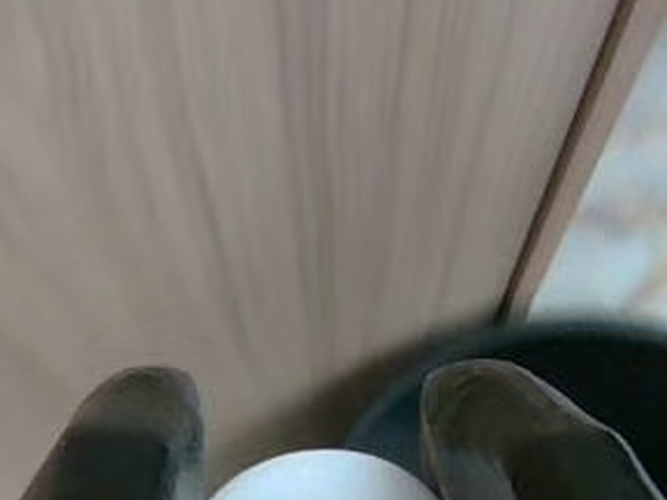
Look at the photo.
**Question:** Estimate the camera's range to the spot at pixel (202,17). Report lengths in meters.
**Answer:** That's 0.203 m.

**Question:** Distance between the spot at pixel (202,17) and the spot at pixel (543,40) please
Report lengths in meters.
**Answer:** Somewhere around 0.122 m.

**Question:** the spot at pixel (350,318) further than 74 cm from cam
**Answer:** no

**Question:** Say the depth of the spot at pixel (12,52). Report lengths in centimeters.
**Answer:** 18.2 cm, roughly.

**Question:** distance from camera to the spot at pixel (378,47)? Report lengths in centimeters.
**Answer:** That's 24.7 cm.

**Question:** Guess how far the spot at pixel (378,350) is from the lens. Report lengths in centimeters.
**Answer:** I'd estimate 48.8 cm.

